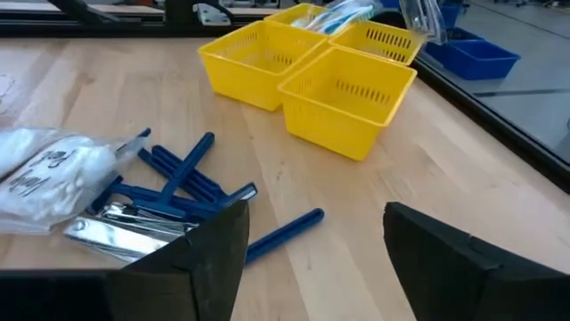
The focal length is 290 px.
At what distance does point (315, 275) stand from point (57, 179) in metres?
0.200

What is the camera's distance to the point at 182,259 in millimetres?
62

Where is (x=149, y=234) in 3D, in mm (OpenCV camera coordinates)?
(-101, 53, 209)

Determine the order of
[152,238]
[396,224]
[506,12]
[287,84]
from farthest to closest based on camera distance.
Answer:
1. [506,12]
2. [287,84]
3. [152,238]
4. [396,224]

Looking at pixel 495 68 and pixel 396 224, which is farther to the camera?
pixel 495 68

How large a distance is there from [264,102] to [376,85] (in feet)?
0.499

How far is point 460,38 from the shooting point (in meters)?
2.869

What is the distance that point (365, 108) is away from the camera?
1.268 ft

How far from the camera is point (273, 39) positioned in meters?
0.434

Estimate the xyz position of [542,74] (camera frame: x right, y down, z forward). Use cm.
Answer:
(253.5, -85.9, 281.1)

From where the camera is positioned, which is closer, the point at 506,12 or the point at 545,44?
the point at 545,44

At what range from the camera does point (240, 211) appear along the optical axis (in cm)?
9.3

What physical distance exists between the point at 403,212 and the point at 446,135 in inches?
12.22

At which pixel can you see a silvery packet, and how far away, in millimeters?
(113, 228), 207 millimeters

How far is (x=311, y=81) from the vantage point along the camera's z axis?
0.350 meters

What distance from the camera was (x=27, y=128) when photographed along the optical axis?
0.233 meters

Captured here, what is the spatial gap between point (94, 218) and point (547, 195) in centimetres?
41.5

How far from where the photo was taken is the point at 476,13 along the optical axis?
13.887 ft
